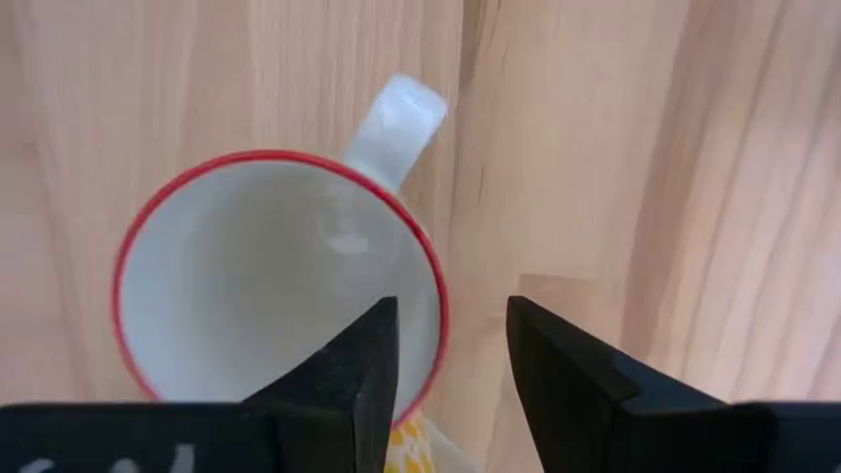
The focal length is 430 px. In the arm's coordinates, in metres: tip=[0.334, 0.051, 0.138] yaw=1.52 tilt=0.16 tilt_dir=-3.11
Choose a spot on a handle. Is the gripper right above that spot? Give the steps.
Handle: pixel (393, 121)
Spot straight below the gripper: (436, 219)
Offset right in the picture ≈ -0.016 m
Offset up in the picture ≈ 0.047 m
Picture right, in the arm's axes = (cos(yaw), sin(yaw)) = (cos(1.52), sin(1.52)) = (0.051, 0.999)
Picture up, in the arm's axes = (-sin(yaw), cos(yaw)) = (-0.999, 0.051)
Move = offset right · picture right + offset up · picture up = -0.016 · (0.051, 0.999) + 0.047 · (-0.999, 0.051) = (-0.048, -0.014) m
New position = tip + move = (0.334, 0.051) + (-0.048, -0.014) = (0.286, 0.037) m
Distance to move = √((-0.048)² + (-0.014)²) = 0.050 m
Lined up (within 0.02 m)? 0.050 ≥ 0.02, so no
